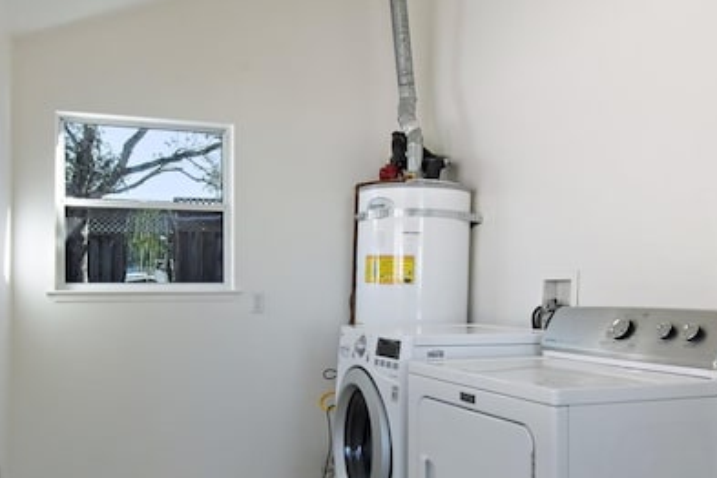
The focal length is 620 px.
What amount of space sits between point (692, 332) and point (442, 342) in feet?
2.47

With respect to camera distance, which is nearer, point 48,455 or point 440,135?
point 48,455

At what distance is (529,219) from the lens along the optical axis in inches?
114

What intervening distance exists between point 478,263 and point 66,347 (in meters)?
2.14

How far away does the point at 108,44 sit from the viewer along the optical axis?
321cm

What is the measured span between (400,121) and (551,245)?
110 centimetres

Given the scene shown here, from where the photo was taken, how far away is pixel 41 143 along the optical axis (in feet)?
10.0

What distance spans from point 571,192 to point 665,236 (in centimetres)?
50

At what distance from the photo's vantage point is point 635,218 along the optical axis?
7.67ft

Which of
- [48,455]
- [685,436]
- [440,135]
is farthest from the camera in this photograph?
[440,135]

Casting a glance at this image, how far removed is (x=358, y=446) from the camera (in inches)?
103

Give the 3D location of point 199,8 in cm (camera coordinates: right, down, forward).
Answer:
(-86, -123, 342)

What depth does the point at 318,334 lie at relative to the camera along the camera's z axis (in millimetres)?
3524

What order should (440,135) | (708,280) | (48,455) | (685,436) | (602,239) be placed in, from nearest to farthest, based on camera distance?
1. (685,436)
2. (708,280)
3. (602,239)
4. (48,455)
5. (440,135)

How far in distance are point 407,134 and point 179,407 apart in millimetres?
1883

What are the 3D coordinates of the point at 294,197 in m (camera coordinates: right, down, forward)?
(-0.37, -0.23, 3.54)

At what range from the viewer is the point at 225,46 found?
346 centimetres

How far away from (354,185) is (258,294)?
2.79 ft

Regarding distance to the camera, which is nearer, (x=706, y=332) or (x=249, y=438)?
(x=706, y=332)

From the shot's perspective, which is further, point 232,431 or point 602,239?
point 232,431

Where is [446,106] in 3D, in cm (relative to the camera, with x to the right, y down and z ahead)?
(48, -73, 359)

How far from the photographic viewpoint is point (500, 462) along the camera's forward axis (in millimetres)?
1604

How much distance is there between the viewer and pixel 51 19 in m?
2.94
